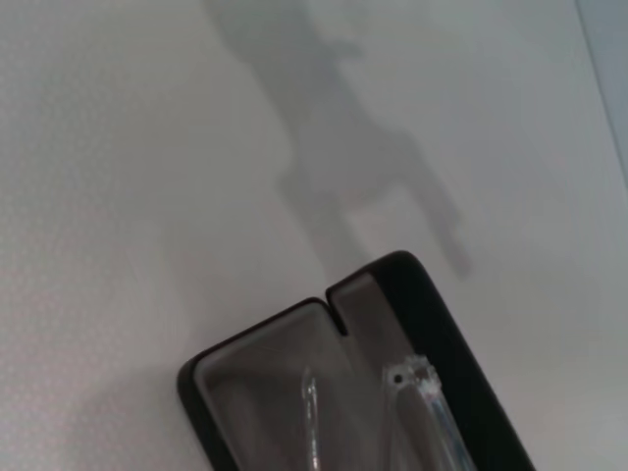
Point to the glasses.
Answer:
(423, 391)

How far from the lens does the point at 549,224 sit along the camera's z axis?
0.350 metres

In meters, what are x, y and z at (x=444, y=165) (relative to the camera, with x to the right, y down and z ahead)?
(0.066, -0.038, 0.316)

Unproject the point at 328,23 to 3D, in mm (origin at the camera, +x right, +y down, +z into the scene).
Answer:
(4, -108, 301)

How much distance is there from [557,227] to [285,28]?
195 mm

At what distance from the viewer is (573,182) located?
0.381 metres

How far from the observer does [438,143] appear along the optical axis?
0.320 meters

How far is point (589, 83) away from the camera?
43.8 centimetres

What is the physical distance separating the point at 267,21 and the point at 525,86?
19.6 centimetres

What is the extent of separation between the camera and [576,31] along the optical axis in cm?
45.6

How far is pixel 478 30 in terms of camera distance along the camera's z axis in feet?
1.245

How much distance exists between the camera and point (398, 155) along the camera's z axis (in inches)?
11.81

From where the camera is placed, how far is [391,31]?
0.329 m

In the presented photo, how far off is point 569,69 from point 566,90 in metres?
0.020

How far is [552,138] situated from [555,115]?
23 mm
